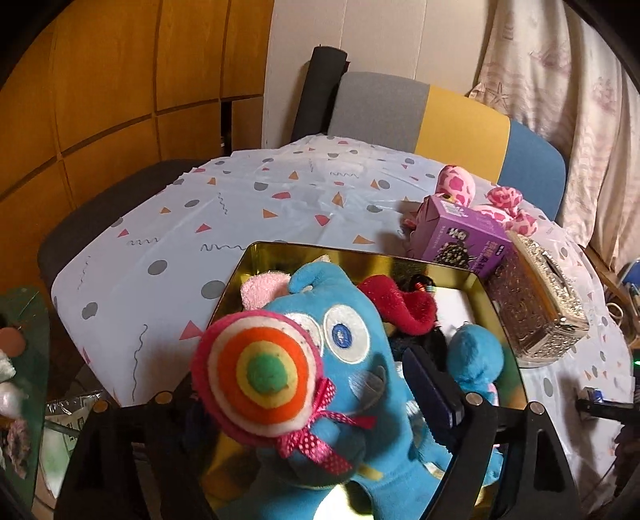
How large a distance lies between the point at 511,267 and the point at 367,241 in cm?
21.7

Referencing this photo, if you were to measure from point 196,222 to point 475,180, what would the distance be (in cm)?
86.0

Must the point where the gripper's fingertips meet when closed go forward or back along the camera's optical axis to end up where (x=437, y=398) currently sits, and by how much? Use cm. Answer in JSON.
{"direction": "back", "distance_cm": 5.9}

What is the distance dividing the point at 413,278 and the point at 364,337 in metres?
0.162

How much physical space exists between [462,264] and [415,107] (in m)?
0.843

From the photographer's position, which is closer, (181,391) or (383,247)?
(181,391)

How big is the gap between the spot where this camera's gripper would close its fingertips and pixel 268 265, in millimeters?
166

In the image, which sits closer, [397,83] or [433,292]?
[433,292]

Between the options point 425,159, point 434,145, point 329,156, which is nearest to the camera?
point 329,156

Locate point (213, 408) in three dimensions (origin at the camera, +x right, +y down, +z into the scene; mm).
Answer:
(-35, 43, 69)

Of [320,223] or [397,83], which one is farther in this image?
[397,83]

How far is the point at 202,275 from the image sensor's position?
0.288 meters

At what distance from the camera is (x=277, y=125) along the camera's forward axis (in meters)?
1.231

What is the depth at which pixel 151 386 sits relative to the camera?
7.00 inches

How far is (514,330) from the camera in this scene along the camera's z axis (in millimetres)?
226

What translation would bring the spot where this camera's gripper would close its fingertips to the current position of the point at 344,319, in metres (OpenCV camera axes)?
(0.015, -0.013, 0.001)

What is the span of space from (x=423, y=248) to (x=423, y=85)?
91.6 cm

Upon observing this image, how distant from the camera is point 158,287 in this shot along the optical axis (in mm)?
265

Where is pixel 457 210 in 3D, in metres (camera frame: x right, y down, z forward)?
(0.178, -0.088, 0.268)

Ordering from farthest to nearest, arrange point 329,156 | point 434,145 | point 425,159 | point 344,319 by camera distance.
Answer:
point 434,145 > point 425,159 > point 329,156 > point 344,319

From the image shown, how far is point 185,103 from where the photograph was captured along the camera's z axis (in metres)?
0.677

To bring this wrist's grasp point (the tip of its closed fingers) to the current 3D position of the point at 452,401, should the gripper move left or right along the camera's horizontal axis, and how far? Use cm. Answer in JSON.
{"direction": "right", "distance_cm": 4.6}

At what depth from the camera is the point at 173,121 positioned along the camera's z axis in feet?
2.214

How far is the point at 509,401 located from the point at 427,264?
7.09 inches

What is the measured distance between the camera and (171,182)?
1.609 feet

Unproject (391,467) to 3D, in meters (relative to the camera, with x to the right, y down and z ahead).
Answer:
(0.039, 0.098, 0.096)

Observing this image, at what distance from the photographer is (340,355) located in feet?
0.390
